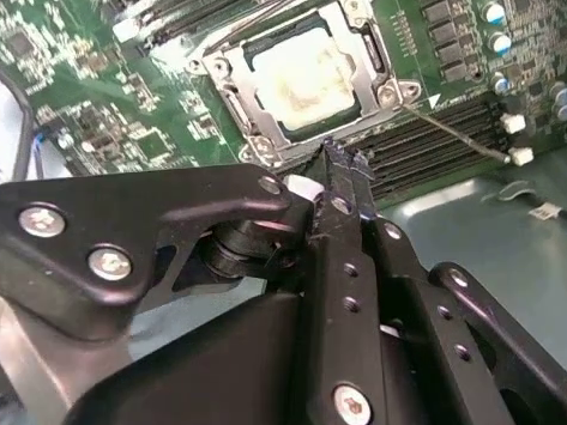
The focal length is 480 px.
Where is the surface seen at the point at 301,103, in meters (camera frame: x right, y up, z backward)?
(0.009, 0.054, -0.234)

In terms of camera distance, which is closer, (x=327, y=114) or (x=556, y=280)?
(x=556, y=280)

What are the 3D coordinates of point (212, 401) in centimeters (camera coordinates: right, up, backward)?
(-0.9, -2.4, -6.2)

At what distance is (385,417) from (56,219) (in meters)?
0.06

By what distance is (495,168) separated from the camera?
0.26 m

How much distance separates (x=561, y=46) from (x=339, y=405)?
0.739 feet

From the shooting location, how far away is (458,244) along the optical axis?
23.4cm

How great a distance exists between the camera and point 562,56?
220mm

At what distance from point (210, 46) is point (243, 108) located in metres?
0.03

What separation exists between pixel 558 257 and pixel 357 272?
0.495 feet

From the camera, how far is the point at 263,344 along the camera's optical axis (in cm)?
7.5

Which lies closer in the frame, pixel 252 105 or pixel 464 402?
pixel 464 402

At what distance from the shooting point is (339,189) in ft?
0.43

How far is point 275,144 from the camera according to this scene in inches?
9.85

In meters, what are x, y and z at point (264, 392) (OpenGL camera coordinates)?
(-0.003, -0.025, -0.067)

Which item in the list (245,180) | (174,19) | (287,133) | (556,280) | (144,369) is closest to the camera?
(144,369)

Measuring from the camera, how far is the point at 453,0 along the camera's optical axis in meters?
0.21

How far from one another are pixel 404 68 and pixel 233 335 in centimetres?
19.2

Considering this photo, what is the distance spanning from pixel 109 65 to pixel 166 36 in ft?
0.12

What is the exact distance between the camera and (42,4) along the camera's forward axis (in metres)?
0.22

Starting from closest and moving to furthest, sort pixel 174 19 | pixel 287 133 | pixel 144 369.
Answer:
pixel 144 369 < pixel 174 19 < pixel 287 133

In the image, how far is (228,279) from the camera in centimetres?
10.9

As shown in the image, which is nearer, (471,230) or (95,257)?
(95,257)
